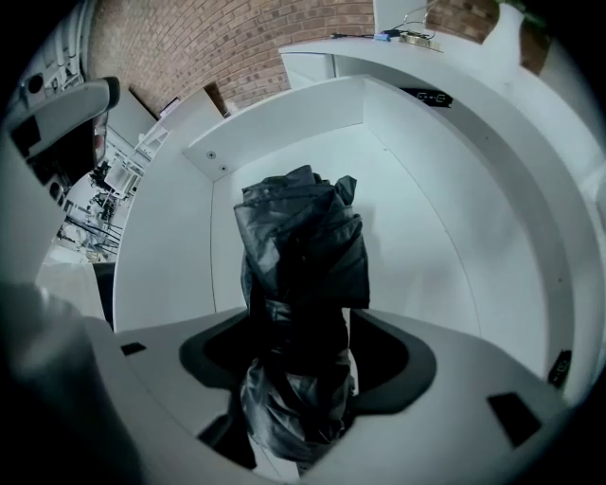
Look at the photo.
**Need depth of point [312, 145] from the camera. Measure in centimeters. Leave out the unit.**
19.5

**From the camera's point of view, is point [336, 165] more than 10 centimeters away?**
Yep

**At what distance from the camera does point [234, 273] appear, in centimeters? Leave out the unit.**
15.8

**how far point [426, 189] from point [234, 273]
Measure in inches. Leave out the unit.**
9.6

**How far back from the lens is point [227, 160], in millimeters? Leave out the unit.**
195

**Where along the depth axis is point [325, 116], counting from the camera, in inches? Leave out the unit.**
6.9

